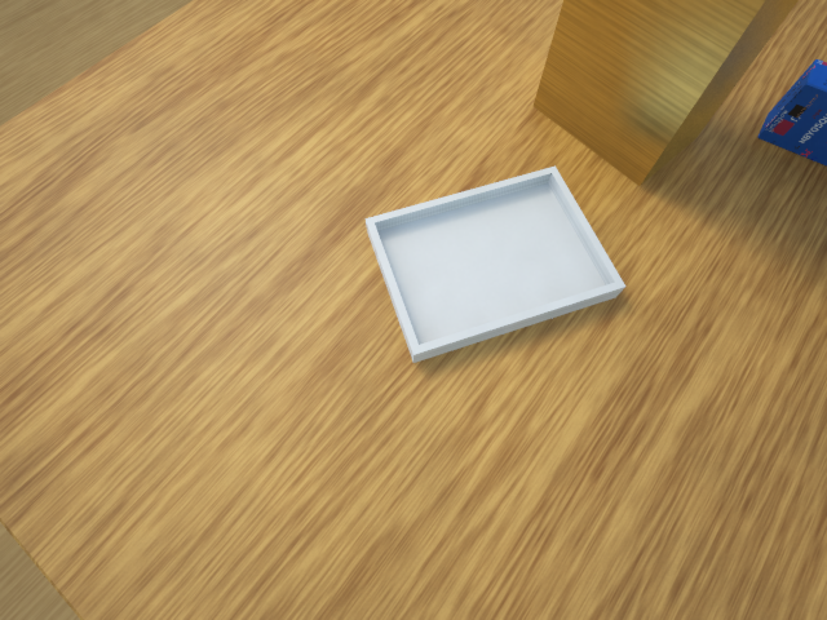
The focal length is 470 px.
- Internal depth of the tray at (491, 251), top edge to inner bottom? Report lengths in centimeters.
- 0.9 cm
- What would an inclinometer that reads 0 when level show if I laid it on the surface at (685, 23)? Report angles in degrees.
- 90 deg
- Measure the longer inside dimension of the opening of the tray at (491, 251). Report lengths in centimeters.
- 11.1 cm
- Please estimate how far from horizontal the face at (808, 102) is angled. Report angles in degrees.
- 90 deg
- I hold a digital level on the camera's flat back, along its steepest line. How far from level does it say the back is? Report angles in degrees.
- 24 deg
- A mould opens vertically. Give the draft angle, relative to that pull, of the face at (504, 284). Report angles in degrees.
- 90 deg
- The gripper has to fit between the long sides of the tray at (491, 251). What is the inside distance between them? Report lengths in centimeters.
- 7.8 cm
